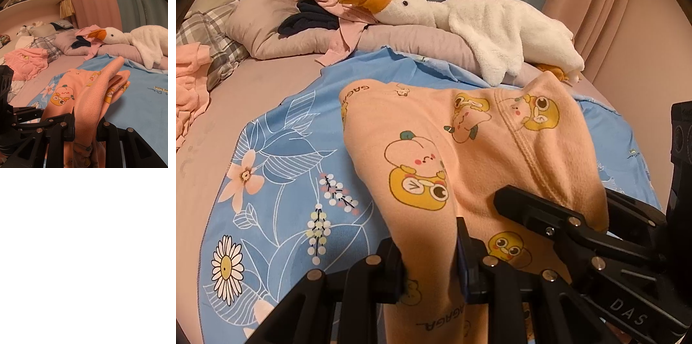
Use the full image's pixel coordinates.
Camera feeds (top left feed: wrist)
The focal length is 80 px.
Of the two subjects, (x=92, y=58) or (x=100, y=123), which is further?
(x=92, y=58)

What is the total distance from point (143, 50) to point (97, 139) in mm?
450

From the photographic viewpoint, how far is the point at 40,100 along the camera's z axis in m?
0.312

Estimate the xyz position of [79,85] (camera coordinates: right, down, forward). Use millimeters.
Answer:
(-9, 2, 177)

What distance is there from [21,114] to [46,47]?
2.465ft

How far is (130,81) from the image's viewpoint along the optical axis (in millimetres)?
273

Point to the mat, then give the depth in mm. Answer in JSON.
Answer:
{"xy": [149, 103], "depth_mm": 179}

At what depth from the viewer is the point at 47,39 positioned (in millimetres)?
755

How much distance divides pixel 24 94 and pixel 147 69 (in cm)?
68.2

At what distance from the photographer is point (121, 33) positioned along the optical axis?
0.440 m

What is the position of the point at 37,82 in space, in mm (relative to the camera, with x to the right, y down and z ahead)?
(-302, -14, 458)

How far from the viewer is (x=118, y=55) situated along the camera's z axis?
417 millimetres

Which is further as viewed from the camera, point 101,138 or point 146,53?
point 146,53

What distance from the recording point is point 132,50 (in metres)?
0.363

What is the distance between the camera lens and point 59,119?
11.8 cm

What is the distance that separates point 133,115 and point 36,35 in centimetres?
119.8

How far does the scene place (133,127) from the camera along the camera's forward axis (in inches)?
5.92

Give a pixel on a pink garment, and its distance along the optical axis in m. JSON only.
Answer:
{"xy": [26, 62], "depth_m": 0.525}

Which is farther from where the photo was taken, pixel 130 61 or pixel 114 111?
pixel 130 61
